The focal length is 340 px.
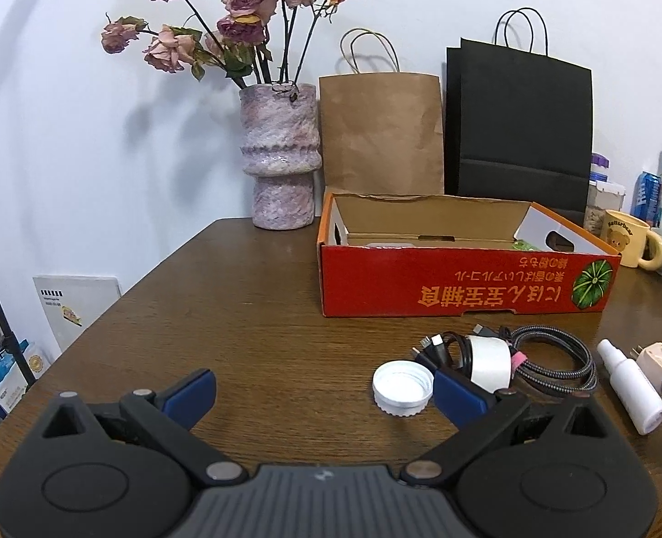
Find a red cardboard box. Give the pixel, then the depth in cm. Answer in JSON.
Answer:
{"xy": [464, 282], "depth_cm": 29.3}

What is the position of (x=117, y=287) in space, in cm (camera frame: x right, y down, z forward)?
(-58.0, 4.3, 79.8)

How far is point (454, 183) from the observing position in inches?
20.67

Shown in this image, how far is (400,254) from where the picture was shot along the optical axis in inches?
11.11

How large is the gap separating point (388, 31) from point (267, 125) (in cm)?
30.0

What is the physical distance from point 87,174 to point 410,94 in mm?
769

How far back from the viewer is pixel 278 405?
0.706 ft

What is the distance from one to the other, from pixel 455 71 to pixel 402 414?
519 mm

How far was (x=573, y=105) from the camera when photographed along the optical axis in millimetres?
419

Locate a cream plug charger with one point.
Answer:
[661,364]

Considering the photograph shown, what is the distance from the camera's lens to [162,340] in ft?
0.93

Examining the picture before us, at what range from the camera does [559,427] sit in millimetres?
66

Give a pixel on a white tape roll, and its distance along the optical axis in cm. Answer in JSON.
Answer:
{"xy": [489, 359], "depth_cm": 18.7}

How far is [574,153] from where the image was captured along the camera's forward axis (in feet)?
1.48

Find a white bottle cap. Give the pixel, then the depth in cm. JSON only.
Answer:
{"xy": [403, 389], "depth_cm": 20.7}

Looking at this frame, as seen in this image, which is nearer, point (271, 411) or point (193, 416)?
point (193, 416)

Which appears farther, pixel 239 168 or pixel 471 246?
pixel 239 168

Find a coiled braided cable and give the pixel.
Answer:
[556,359]

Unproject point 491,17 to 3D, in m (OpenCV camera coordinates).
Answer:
(0.308, -0.488, 0.467)

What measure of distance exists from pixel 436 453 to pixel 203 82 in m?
0.72

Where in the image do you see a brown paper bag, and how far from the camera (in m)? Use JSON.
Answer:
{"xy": [380, 133], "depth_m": 0.534}

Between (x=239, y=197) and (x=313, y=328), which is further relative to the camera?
(x=239, y=197)

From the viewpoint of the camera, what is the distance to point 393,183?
0.56 m
